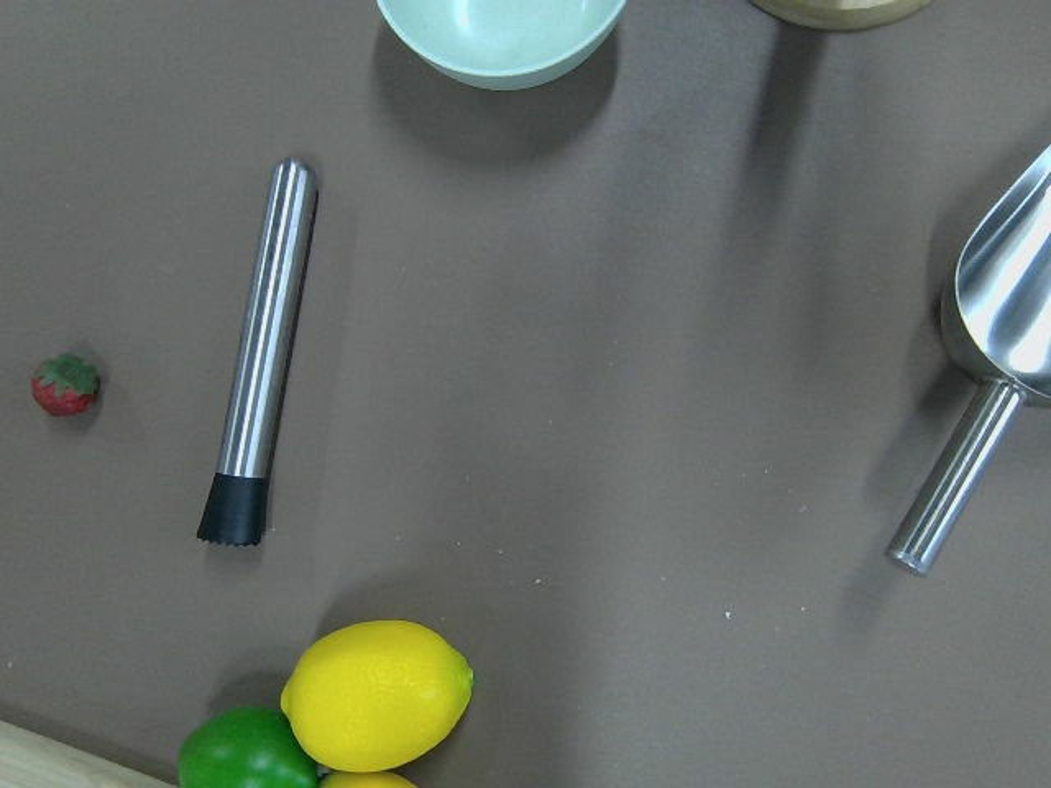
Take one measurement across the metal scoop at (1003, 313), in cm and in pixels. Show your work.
Physical size ≈ 17.2 cm
Endpoints: (961, 510), (1038, 157)
Size in pixels = √((1038 − 961)² + (510 − 157)²) = 361 px
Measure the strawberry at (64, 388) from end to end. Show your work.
Physical size ≈ 3.3 cm
Endpoints: (64, 353), (64, 414)
Size in pixels = 414 − 353 = 61 px
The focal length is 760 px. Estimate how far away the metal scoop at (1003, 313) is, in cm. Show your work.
Distance from the camera = focal length × physical size / size in pixels = 760 × 17.2 / 361 = 36.2 cm
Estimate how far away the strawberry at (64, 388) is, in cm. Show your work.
Distance from the camera = focal length × physical size / size in pixels = 760 × 3.3 / 61 = 41.1 cm
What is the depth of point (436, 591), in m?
0.399
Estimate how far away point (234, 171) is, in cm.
42.7
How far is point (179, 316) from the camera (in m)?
0.424
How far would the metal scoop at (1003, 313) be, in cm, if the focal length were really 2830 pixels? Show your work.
Distance from the camera = focal length × physical size / size in pixels = 2830 × 17.2 / 361 = 134.8 cm
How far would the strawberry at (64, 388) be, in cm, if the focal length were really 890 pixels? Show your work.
Distance from the camera = focal length × physical size / size in pixels = 890 × 3.3 / 61 = 48.1 cm
